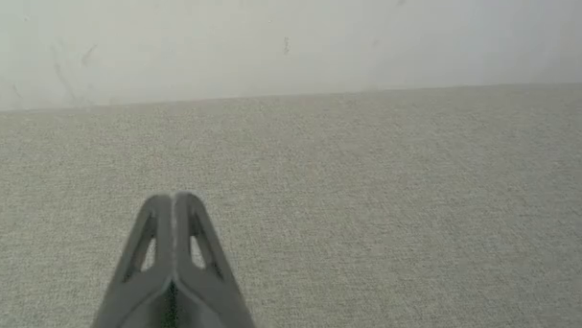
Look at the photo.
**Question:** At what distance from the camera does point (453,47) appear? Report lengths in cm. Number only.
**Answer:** 62.5

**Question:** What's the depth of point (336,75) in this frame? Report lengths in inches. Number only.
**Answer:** 24.1

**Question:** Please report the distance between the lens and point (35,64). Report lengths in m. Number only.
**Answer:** 0.527

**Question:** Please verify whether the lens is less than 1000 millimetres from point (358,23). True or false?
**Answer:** True

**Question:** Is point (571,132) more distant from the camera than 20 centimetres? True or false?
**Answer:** True

